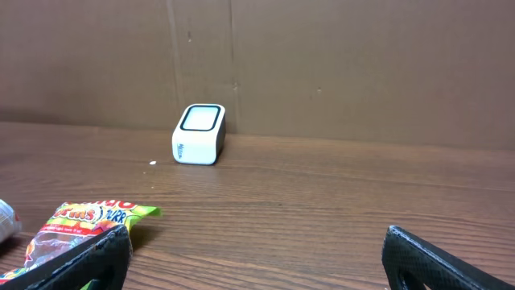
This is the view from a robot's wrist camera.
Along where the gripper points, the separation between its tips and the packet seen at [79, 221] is 170mm.
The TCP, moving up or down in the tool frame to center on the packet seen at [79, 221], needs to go 141mm down.
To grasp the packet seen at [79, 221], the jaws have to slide left.
